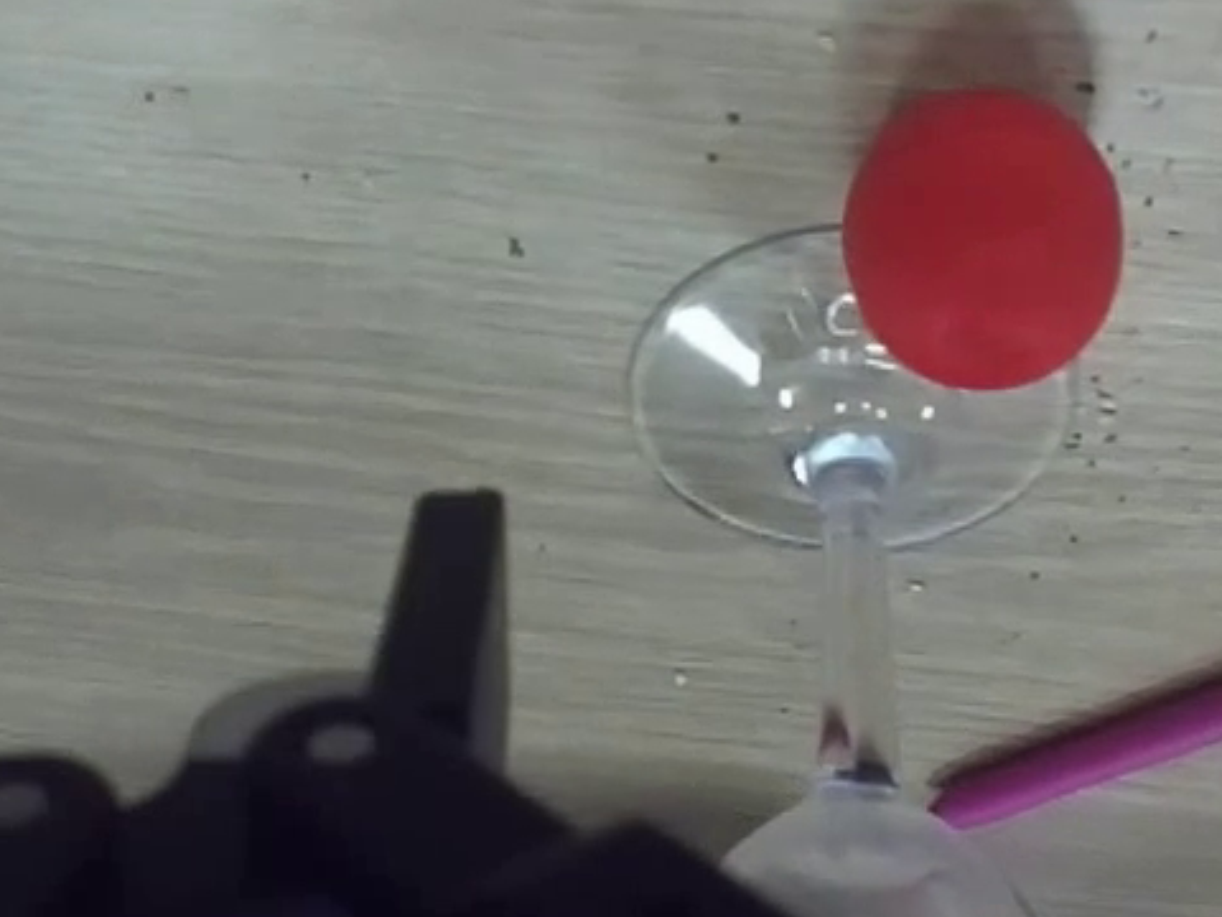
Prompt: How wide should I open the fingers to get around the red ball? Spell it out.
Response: Four centimetres.

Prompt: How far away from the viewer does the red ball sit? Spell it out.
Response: Twenty-six centimetres.

